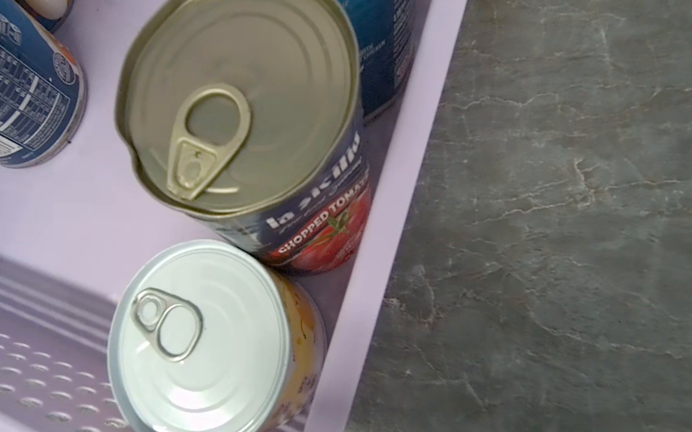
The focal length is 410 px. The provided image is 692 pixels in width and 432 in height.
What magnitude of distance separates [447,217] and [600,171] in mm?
71

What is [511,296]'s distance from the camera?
0.664 feet

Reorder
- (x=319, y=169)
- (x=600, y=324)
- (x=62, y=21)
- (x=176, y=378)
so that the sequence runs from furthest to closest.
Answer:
(x=62, y=21)
(x=600, y=324)
(x=176, y=378)
(x=319, y=169)

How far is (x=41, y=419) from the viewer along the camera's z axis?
0.13 m

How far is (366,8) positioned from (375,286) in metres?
0.10

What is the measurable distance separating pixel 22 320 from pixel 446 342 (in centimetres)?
24.0

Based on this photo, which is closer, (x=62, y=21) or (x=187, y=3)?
(x=187, y=3)

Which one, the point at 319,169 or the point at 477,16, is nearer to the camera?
the point at 319,169

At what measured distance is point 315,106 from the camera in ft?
0.39

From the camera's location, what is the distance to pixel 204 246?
0.15 m

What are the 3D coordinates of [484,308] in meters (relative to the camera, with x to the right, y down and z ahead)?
(0.064, 0.042, 0.202)

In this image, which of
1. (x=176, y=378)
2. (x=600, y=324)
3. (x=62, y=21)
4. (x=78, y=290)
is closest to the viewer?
(x=176, y=378)

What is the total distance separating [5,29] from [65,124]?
54mm

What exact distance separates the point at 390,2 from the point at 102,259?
0.632 feet

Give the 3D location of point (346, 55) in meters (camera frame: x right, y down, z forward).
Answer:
(-0.001, -0.041, 0.122)

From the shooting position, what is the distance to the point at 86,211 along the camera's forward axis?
0.763ft

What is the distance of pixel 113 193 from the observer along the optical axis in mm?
234

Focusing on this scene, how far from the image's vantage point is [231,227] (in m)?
0.12

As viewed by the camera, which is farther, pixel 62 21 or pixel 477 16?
pixel 62 21

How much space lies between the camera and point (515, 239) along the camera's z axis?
0.21 m

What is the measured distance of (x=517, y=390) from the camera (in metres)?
0.19

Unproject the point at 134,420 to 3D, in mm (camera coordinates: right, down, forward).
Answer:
(-79, 71, 138)

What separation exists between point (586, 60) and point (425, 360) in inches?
6.28
